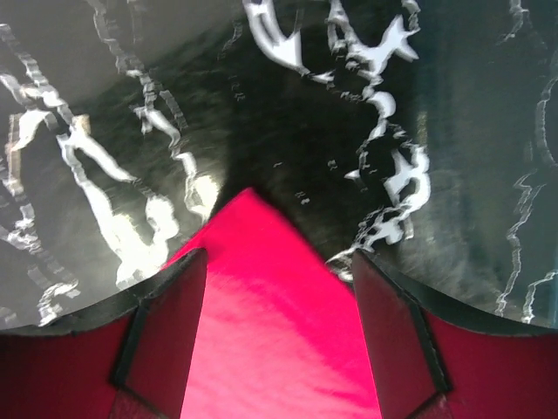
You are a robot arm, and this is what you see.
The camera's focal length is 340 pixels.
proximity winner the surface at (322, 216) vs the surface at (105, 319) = surface at (105, 319)
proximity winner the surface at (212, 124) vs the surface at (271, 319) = surface at (212, 124)
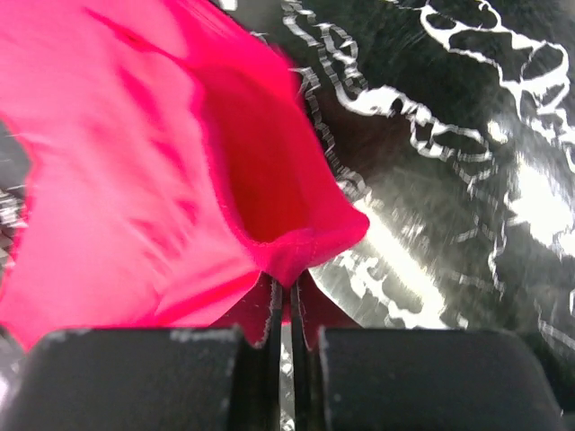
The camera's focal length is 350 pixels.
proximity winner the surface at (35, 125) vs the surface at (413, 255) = surface at (413, 255)
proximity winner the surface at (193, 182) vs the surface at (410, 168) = surface at (410, 168)
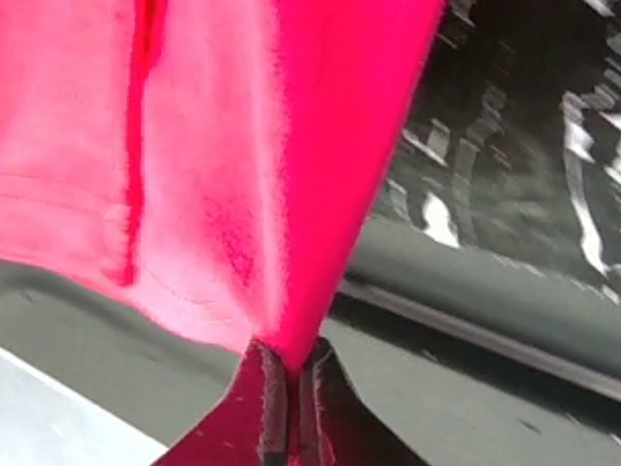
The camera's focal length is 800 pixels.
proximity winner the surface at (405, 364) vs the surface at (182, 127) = surface at (182, 127)
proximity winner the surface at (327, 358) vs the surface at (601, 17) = surface at (327, 358)
